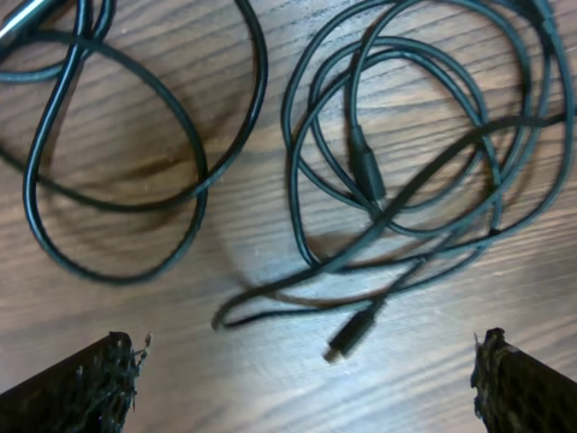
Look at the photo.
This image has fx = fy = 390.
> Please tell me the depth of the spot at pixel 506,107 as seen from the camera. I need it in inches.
7.5 in
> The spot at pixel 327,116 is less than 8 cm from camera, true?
no
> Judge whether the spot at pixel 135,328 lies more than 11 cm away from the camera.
yes
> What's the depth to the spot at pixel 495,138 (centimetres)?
19.6 cm
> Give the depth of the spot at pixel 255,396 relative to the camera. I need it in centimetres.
25.1 cm
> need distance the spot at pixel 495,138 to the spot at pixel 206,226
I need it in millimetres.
158 mm
